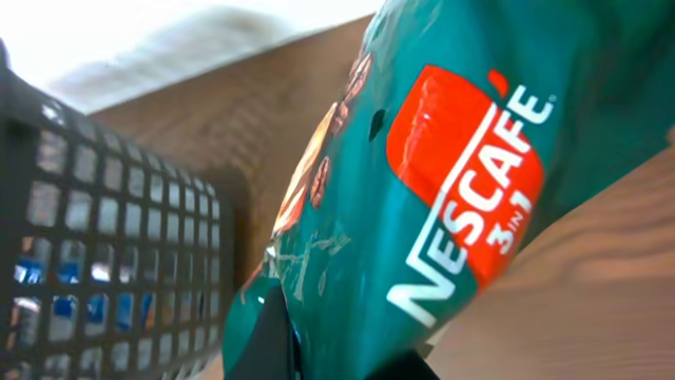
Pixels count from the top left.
What's the depth to the spot at pixel column 579, row 279?
roughly 292 millimeters
Is the spot at pixel column 71, row 232 further back in the scene than the spot at pixel column 608, row 331?
no
How much distance separates the camera from the spot at pixel column 441, row 347?
roughly 322 millimeters
Give the 3D distance separating the spot at pixel column 441, row 347 and the spot at pixel column 641, row 220.
roughly 204 millimeters
